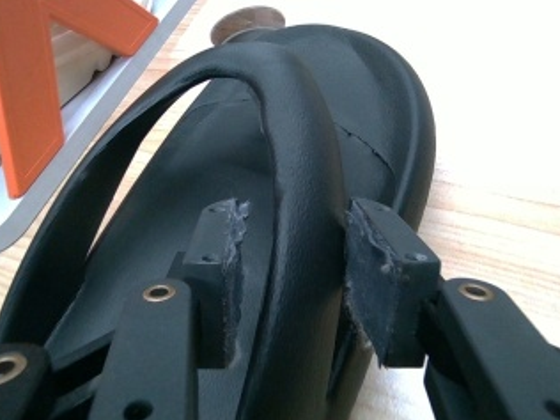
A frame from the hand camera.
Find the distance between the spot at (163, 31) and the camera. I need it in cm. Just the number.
25.5

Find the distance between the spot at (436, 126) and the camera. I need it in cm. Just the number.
17.8

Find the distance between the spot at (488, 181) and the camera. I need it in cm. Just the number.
15.7

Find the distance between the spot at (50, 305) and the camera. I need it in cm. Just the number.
15.2

